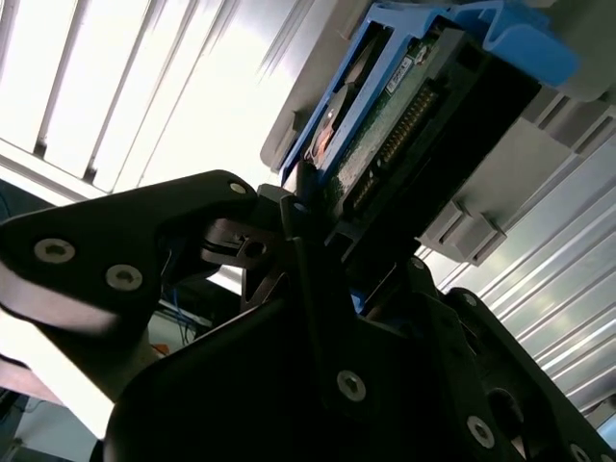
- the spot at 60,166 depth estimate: 30 cm
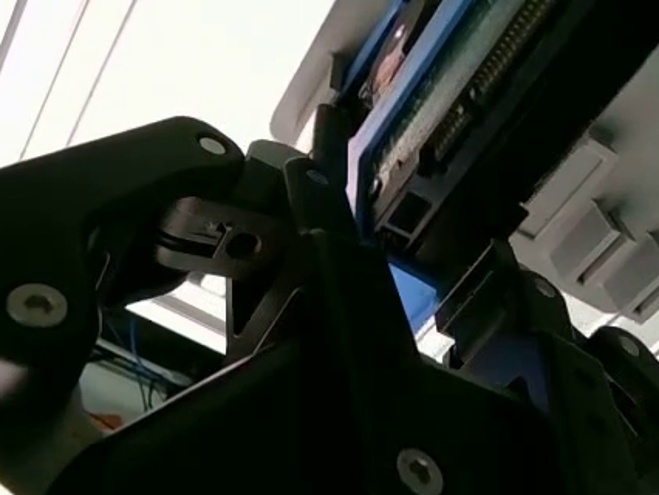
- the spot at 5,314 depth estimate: 7 cm
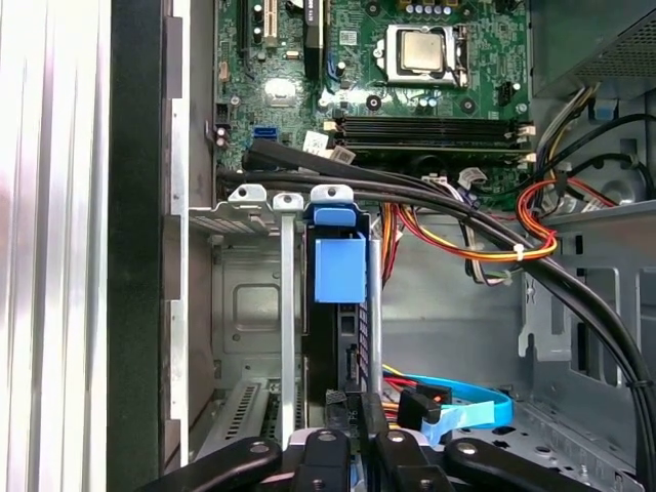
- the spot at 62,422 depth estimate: 31 cm
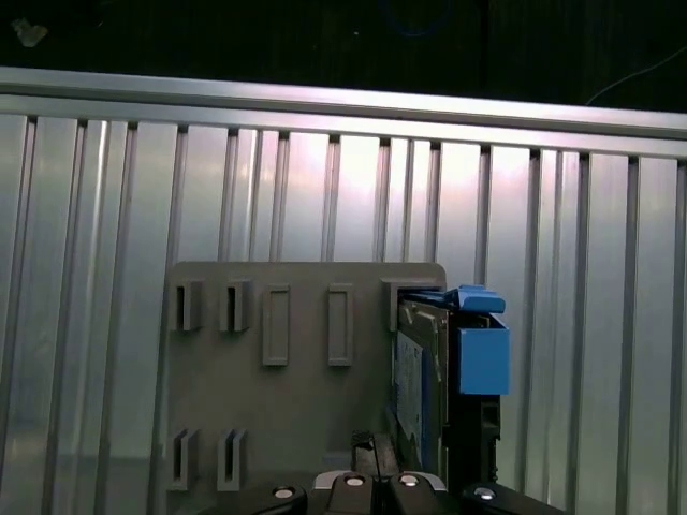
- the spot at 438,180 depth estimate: 33 cm
